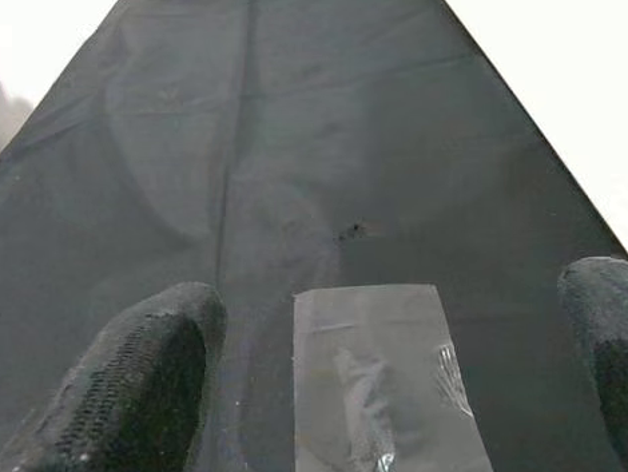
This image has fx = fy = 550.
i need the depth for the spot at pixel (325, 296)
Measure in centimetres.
23.1 cm
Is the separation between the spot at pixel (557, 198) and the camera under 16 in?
Yes
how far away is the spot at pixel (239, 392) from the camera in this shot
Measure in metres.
0.207 m
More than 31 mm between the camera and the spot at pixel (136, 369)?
Yes
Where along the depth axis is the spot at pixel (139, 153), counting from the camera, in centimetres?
35.6 cm
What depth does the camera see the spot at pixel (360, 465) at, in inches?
6.9 in
